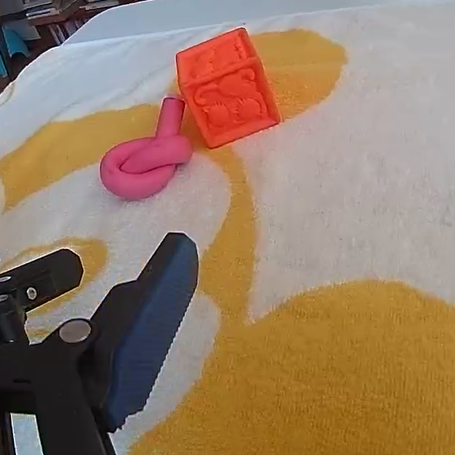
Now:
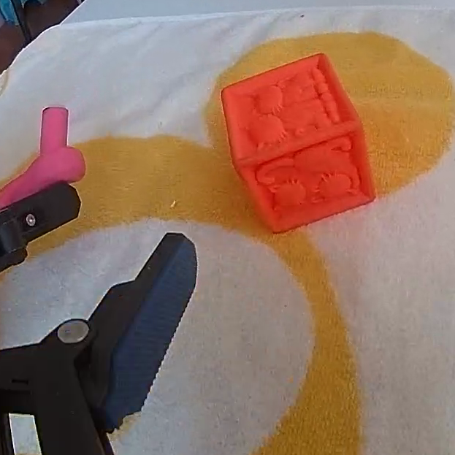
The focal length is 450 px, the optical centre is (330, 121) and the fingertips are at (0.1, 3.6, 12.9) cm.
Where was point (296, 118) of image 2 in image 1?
[221, 62]
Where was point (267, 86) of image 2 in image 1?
[205, 50]
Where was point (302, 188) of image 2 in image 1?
[225, 109]
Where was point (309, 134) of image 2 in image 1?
[227, 68]
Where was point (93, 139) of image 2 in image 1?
[85, 116]
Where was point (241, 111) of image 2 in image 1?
[187, 64]
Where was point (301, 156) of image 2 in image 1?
[222, 82]
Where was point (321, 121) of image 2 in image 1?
[236, 61]
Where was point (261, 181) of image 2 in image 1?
[197, 102]
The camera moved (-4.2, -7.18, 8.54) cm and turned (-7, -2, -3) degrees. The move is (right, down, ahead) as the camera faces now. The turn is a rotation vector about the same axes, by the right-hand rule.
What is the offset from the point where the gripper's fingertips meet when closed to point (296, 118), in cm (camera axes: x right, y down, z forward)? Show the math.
Match in image 1: (221, 62)
Lens distortion: small
With the camera's turn undone = (221, 62) rotated by (7, 2, 3) degrees = (240, 0)
Parallax in y = 0 - 118 = -118 px
Pixels from centre = 0 - 121 = -121 px
Depth = (focal length * move down - pixels from centre * move ahead) / parallax = (450 * (-7.18) - (-121) * 8.54) / (-118) = (-3231 - (-1033.34)) / (-118) = -2197.66 / (-118) = 18.6 cm
Right of the camera = (x - centre x) * depth / focal length = (296 - 330) * 18.6 / 450 = -1.4 cm
Down from the camera = (y - centre y) * depth / focal length = (118 - 121) * 18.6 / 450 = -0.1 cm
Offset = (right, down, depth) - fingertips = (-1.4, -0.1, 18.6) - (0.1, 3.6, 12.9) = (-1.5, -3.7, 5.7) cm
Is that point where the fingertips would close? no
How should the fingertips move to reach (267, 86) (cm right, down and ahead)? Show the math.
Match in image 1: (205, 50)
Lens distortion: small
With the camera's turn undone = (205, 50) rotated by (7, 2, 3) degrees = (224, -13)
Parallax in y = -13 - 86 = -99 px
Pixels from centre = -13 - 121 = -134 px
Depth = (focal length * move down - pixels from centre * move ahead) / parallax = (450 * (-7.18) - (-134) * 8.54) / (-99) = (-3231 - (-1144.36)) / (-99) = -2086.64 / (-99) = 21.1 cm
Right of the camera = (x - centre x) * depth / focal length = (267 - 330) * 21.1 / 450 = -3.0 cm
Down from the camera = (y - centre y) * depth / focal length = (86 - 121) * 21.1 / 450 = -1.6 cm
Offset = (right, down, depth) - fingertips = (-3.0, -1.6, 21.1) - (0.1, 3.6, 12.9) = (-3.1, -5.2, 8.2) cm
Is that point where the fingertips would close? no
